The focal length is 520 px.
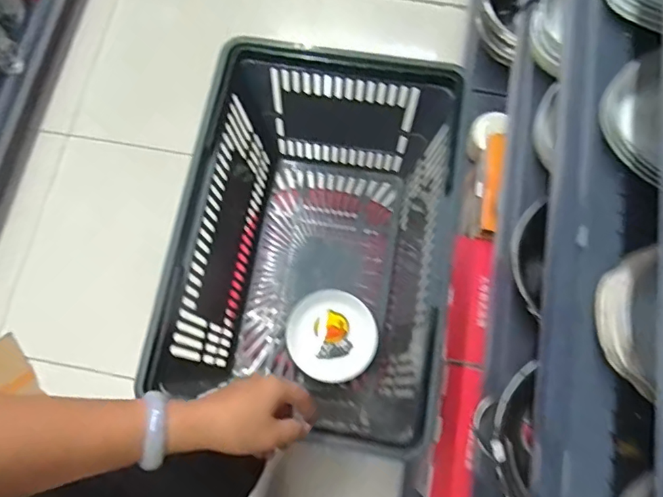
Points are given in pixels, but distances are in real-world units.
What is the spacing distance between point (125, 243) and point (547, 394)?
1.234 metres

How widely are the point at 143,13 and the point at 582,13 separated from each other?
1172 millimetres

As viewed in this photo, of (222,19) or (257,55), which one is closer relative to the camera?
(257,55)

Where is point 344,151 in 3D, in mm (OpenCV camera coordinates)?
(20, -157, 848)

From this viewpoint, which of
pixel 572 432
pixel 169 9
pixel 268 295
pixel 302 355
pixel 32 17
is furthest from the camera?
pixel 169 9

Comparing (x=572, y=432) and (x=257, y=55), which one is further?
(x=257, y=55)

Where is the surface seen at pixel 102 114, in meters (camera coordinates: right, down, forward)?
(-0.654, -0.383, 1.467)

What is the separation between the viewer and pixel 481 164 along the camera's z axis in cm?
105.7

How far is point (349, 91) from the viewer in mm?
708

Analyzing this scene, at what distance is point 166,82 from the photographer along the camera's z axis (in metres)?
1.520

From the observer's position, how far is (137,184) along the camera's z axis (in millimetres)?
1500

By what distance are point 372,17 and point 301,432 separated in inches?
49.99

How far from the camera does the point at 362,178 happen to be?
0.874m

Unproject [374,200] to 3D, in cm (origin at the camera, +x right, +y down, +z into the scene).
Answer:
(7.1, -7.9, 87.1)

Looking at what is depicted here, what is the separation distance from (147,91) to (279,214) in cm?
87.3

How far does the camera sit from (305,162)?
866 mm

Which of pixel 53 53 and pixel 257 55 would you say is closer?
pixel 257 55

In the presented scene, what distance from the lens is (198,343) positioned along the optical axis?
0.671 m

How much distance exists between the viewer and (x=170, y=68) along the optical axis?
1.506m

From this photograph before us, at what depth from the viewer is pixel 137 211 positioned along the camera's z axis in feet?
4.921

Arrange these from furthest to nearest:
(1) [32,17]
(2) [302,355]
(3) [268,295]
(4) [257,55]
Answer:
(1) [32,17] > (3) [268,295] > (2) [302,355] > (4) [257,55]

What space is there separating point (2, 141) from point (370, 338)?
1083 millimetres

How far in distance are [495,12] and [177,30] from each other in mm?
854
